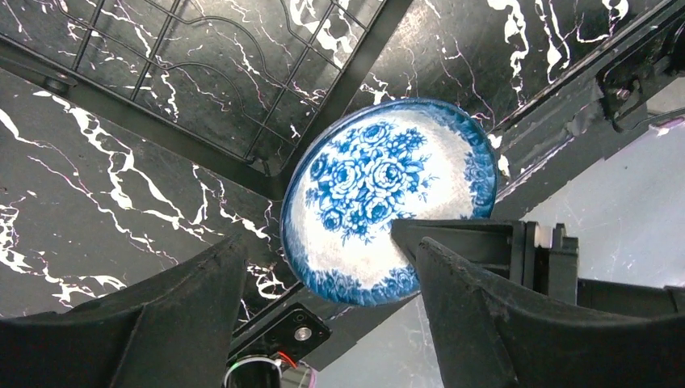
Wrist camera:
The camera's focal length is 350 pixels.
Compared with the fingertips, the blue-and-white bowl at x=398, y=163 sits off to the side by 4.0 centimetres to the right.
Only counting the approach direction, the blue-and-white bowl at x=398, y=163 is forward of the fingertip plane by 6.8 centimetres.
